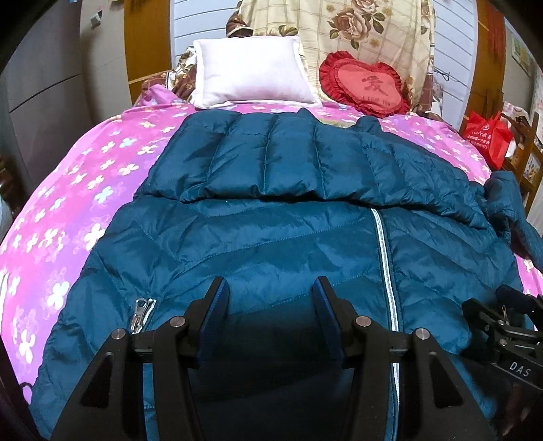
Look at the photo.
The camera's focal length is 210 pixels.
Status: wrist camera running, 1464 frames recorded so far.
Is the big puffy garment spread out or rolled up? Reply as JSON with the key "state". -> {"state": "spread out"}
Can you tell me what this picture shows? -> A dark teal puffer jacket is spread out on a bed with a pink floral sheet, with a white pillow and a red cushion behind it and black gripper fingers in the foreground.
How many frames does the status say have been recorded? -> The status says 1464 frames have been recorded.
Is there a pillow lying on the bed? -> Yes, there is a pillow near the head of the bed.
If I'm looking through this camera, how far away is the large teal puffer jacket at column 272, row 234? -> 16.3 centimeters.
